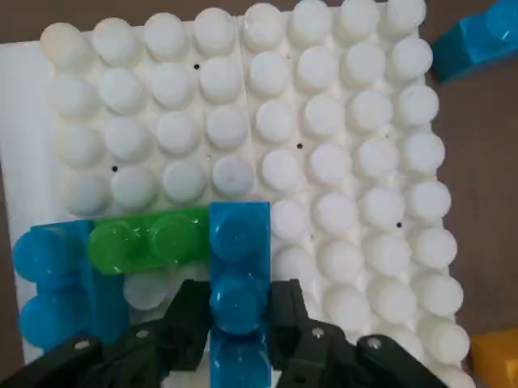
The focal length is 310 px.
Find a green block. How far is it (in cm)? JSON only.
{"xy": [171, 238], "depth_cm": 15.6}
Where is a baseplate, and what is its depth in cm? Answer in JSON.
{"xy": [360, 205], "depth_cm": 20.6}
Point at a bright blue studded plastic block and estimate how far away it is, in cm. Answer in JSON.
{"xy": [239, 224], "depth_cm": 13.0}
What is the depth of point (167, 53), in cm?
19.8
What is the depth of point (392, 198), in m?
0.20
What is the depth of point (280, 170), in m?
0.20
